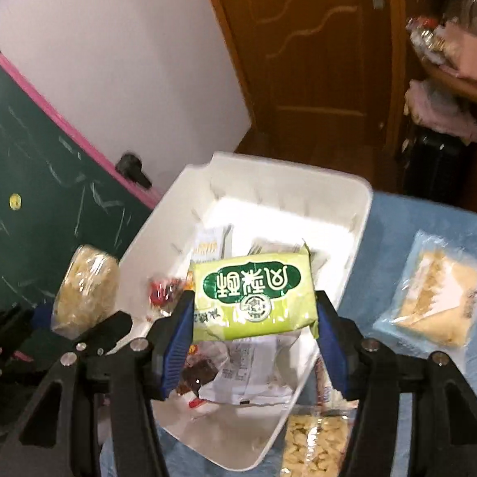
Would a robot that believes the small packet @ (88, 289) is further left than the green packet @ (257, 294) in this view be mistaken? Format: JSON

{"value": "no"}

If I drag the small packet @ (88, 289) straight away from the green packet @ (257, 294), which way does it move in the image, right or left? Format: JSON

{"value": "left"}

